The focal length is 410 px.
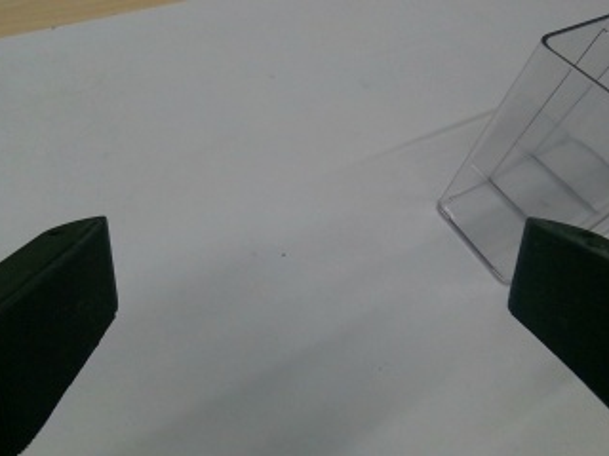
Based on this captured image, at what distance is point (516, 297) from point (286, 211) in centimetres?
14.3

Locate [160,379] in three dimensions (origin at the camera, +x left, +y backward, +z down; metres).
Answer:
(0.060, -0.170, 0.063)

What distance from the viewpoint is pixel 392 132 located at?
0.265m

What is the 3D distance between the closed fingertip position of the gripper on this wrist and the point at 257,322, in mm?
90

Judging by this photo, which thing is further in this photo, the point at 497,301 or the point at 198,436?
the point at 497,301

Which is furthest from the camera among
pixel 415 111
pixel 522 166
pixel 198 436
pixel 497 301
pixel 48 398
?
pixel 415 111

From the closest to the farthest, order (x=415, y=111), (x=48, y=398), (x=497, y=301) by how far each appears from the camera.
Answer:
(x=48, y=398) → (x=497, y=301) → (x=415, y=111)

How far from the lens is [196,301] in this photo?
19.0cm

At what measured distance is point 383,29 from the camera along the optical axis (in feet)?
1.073

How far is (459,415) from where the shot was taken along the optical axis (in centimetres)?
17.7

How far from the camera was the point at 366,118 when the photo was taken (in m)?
0.269

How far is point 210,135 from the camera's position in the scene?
0.809 ft

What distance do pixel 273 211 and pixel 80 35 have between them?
0.201 metres

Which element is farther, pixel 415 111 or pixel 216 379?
pixel 415 111

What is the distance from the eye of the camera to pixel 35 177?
0.216 m

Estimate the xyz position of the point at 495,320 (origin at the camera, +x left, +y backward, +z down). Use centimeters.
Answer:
(-9.2, -20.3, 4.4)

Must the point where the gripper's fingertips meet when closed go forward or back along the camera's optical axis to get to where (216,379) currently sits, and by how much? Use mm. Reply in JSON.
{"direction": "forward", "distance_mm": 60}

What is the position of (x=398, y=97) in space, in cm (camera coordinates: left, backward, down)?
(-6.4, -28.4, -8.9)

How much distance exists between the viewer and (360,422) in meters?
0.170

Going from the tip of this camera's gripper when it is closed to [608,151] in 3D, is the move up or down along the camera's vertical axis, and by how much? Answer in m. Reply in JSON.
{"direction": "up", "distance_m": 0.029}

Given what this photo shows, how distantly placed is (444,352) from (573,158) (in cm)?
9.6

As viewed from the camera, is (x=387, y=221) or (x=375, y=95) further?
(x=375, y=95)

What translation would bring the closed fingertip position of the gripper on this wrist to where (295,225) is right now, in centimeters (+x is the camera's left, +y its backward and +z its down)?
(0.9, -10.7, -0.4)

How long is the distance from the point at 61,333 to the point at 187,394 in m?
0.106

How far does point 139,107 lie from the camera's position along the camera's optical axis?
0.830ft

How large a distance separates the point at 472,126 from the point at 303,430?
217 millimetres

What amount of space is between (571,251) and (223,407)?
0.139 meters
